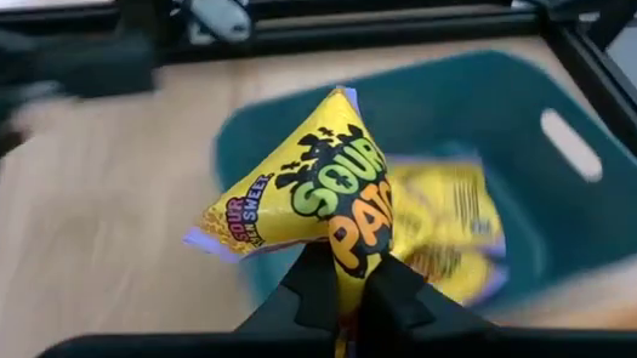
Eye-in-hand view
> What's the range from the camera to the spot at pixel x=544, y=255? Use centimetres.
About 25.1cm from the camera.
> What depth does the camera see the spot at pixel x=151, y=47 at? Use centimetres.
I'd say 12.8cm.
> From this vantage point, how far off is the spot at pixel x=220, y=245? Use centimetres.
Estimated at 10.3cm.
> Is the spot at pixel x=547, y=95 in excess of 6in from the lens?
yes
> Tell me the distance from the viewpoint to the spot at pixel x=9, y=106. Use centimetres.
The camera is 12.1cm from the spot at pixel x=9, y=106.
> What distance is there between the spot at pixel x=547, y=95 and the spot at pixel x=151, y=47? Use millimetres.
227mm
